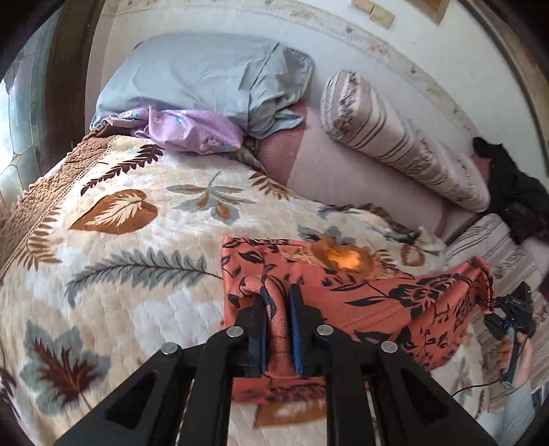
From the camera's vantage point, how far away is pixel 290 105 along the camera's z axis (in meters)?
0.509

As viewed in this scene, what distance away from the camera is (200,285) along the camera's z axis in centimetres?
27.2

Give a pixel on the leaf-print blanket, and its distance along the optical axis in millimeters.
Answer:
[120, 240], 261 millimeters

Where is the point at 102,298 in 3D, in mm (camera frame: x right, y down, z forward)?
(-218, 80, 195)

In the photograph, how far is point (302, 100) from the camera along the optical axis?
0.563m

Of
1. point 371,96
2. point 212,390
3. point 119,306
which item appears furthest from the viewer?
point 371,96

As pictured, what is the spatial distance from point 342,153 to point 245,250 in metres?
0.388

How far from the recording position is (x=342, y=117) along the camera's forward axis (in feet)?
1.304

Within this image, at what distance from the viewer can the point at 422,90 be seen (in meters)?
0.521

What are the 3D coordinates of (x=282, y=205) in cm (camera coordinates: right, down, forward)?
(2.1, -6.9, 47.2)

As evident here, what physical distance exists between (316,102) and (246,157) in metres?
0.345

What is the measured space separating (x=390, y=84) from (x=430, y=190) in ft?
1.382

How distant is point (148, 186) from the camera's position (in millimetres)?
354

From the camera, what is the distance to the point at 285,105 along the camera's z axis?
487mm

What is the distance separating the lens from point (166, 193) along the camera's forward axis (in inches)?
14.20

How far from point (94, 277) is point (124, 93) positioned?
0.509m

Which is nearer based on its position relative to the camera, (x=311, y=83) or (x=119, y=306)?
(x=119, y=306)

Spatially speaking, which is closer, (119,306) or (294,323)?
(294,323)
